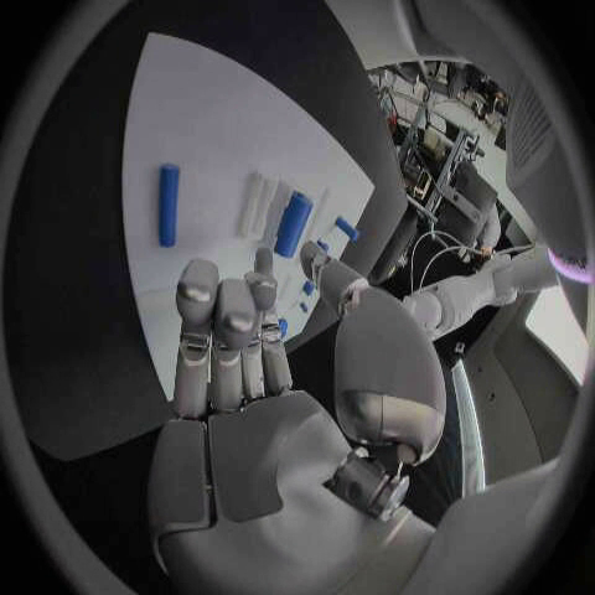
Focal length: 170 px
Tell me if point (166, 254) is farther away than point (387, 257). (Y/N) Answer: N
I need to know: is point (232, 171) over 300 mm from the camera? (Y/N) Answer: N
cylinder visible? (Y/N) Answer: Y
